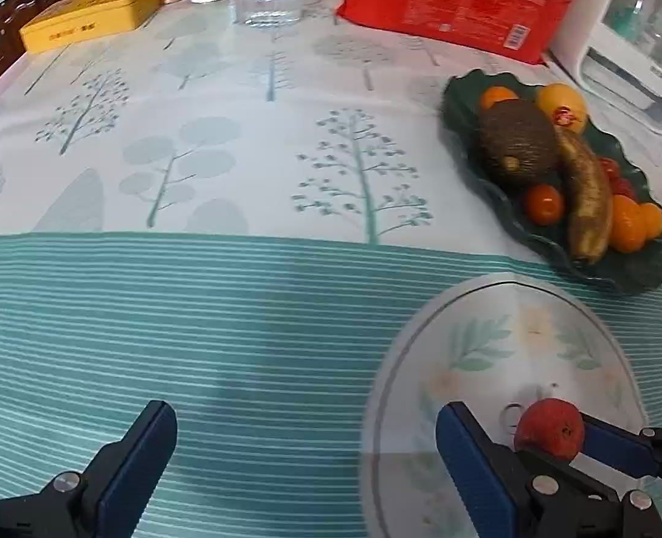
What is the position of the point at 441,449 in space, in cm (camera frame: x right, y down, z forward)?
(3.7, 5.8, 10.9)

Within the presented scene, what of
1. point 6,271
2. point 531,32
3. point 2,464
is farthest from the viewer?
point 531,32

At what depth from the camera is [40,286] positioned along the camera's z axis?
168 millimetres

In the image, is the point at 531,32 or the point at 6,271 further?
the point at 531,32

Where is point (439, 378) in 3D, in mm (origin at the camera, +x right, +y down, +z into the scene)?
(54, 52, 172)

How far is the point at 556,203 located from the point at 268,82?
0.779 feet

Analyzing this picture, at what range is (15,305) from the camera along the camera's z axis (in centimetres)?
15.9

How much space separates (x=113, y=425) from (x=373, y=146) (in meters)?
0.23

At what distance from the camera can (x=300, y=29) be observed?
353mm

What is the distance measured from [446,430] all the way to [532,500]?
4.3cm

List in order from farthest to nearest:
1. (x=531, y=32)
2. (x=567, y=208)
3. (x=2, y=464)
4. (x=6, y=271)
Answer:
(x=531, y=32) > (x=567, y=208) > (x=6, y=271) > (x=2, y=464)

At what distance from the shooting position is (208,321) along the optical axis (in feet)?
0.56

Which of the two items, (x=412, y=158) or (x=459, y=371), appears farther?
(x=412, y=158)

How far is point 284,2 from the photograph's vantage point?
345mm

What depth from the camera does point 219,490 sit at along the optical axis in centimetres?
13.3

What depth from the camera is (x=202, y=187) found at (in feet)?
0.70

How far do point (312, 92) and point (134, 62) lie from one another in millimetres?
192

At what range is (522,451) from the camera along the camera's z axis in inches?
5.04

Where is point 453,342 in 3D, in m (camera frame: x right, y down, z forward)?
(0.064, 0.037, 0.183)

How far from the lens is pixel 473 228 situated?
22.5 centimetres

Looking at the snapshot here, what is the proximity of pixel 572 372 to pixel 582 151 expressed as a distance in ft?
0.56

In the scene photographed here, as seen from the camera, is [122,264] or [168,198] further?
[168,198]

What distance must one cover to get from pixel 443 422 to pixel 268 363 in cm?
8.7
